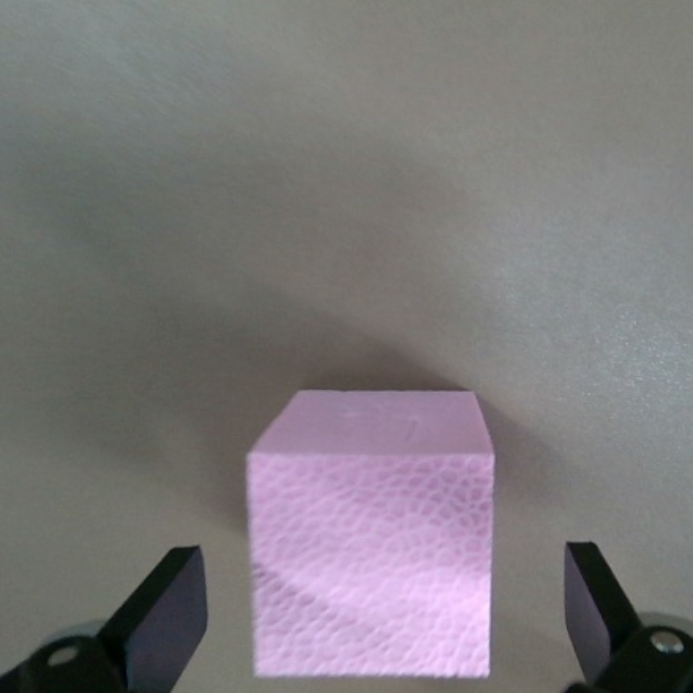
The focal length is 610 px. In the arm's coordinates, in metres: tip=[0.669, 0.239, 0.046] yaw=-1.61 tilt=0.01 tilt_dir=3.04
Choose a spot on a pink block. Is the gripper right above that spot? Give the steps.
Pink block: at (370, 483)
Going straight down, the gripper lands at: (385, 554)
Gap right in the picture ≈ -0.003 m
Gap up in the picture ≈ 0.025 m
Picture right, in the arm's axes = (cos(yaw), sin(yaw)) = (cos(-1.61), sin(-1.61)) = (-0.039, -0.999)
Picture up, in the arm's axes = (-sin(yaw), cos(yaw)) = (0.999, -0.039)
Move = gap right * picture right + gap up * picture up = -0.003 * (-0.039, -0.999) + 0.025 * (0.999, -0.039) = (0.025, 0.002) m
New position = tip + move = (0.669, 0.239) + (0.025, 0.002) = (0.694, 0.241) m
Distance to move = sqrt(0.025^2 + 0.002^2) = 0.025 m
Lined up (within 0.02 m)? 0.025 >= 0.02, so no
